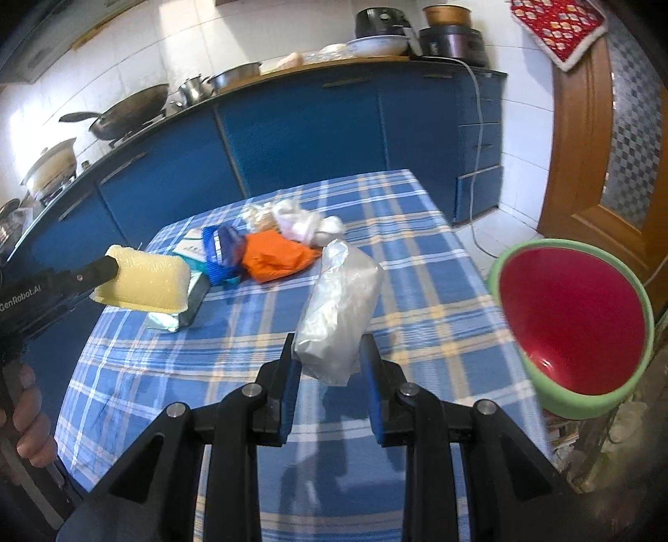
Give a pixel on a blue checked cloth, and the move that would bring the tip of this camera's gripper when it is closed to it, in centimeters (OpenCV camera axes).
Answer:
[418,267], offset (8.5, -4.5, 11.5)

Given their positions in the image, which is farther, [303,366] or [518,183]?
[518,183]

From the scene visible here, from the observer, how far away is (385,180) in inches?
16.38

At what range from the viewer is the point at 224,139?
555 millimetres

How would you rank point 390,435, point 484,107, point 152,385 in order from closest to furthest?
point 390,435, point 152,385, point 484,107

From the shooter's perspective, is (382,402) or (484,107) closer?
(382,402)

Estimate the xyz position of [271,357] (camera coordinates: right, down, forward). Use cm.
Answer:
(-5.0, 6.8, 20.4)

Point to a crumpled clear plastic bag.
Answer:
(342, 309)

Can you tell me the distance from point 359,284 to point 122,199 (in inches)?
28.28

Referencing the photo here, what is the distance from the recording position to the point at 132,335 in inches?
10.27

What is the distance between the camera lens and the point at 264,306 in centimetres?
25.2

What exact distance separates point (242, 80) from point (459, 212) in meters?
1.08

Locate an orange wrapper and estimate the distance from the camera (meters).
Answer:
(276, 254), 0.264 meters

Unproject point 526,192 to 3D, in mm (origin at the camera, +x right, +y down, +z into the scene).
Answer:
(1022, -437, 999)

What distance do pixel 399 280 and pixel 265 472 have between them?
0.655ft

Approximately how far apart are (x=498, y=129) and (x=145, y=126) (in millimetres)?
1521

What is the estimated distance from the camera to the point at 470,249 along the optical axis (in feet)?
3.44

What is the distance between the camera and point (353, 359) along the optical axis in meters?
0.11

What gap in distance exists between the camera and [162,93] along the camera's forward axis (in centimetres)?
54.5

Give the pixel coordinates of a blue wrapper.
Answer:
[221,250]

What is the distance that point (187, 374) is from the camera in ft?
0.67
